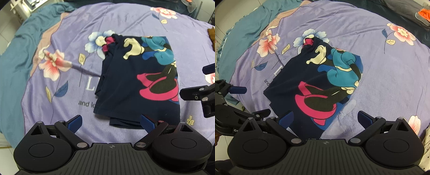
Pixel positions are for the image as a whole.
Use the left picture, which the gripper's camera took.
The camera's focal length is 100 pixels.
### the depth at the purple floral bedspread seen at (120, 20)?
13.3 in.

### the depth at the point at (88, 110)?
9.5 in.

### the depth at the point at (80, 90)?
10.3 in.

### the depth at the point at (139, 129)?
8.4 in.

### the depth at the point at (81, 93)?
10.2 in.

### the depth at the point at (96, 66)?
10.9 in.

